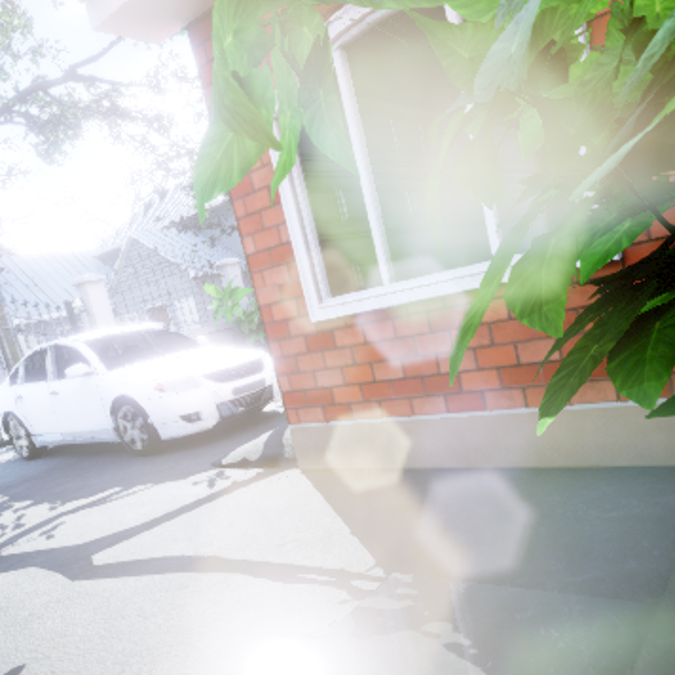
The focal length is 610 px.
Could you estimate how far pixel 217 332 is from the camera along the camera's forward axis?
44.6ft

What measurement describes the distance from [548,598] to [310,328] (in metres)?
2.71

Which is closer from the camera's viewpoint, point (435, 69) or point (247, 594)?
point (247, 594)

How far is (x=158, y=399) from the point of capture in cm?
622

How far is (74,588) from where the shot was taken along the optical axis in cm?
320

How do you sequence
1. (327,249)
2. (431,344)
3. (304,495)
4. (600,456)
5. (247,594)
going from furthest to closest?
(327,249) → (304,495) → (431,344) → (600,456) → (247,594)

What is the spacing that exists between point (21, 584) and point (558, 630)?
3109 mm

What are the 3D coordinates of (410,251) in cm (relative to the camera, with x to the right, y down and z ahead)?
(71, -79, 577)

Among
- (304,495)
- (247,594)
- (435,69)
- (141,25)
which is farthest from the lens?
(435,69)

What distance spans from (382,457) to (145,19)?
3178 millimetres

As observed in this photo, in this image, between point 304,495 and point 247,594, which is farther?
point 304,495

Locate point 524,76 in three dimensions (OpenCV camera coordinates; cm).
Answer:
(33, -45, 107)

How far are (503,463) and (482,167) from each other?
2.79m

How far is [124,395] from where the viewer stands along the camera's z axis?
6738 millimetres

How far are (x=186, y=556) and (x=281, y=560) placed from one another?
2.19 ft

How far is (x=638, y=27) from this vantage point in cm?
114

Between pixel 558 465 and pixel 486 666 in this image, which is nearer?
pixel 486 666

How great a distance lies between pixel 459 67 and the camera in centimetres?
103

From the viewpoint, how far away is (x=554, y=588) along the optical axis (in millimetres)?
2022

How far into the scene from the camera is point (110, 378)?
6734mm

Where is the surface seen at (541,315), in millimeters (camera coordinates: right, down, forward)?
(290, -28, 843)

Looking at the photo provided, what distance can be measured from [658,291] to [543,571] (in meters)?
1.41

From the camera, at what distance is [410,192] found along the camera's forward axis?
5909 mm
